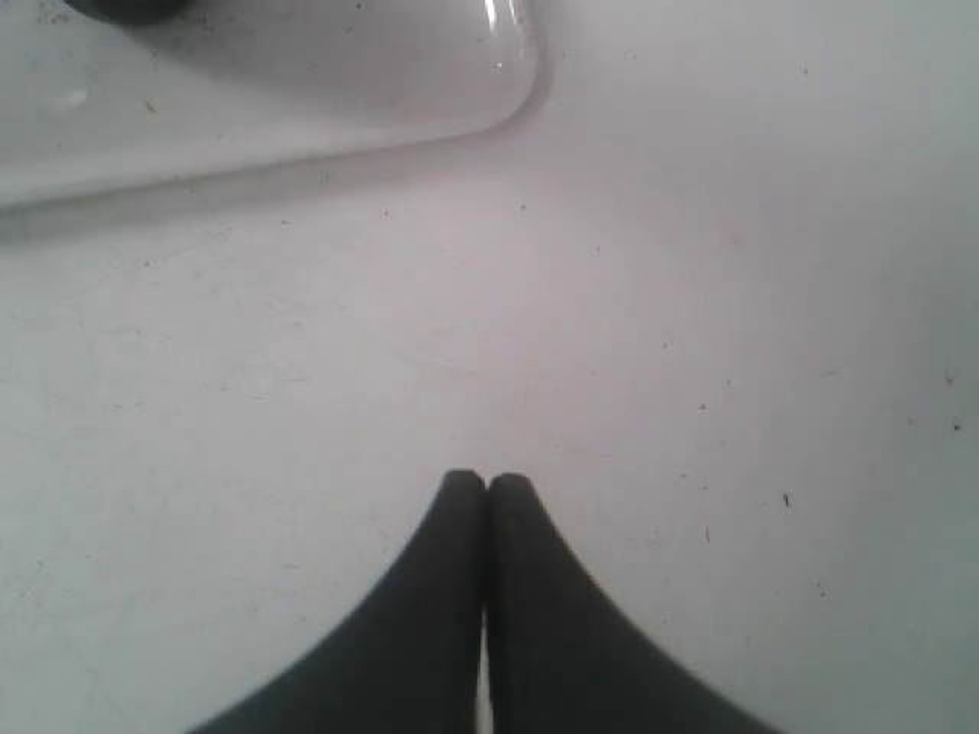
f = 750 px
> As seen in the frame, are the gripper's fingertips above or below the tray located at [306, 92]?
below
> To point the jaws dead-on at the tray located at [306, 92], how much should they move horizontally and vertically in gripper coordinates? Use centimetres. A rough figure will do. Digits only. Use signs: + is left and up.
[7, 6]
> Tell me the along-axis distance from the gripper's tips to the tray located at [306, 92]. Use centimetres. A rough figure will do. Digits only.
22
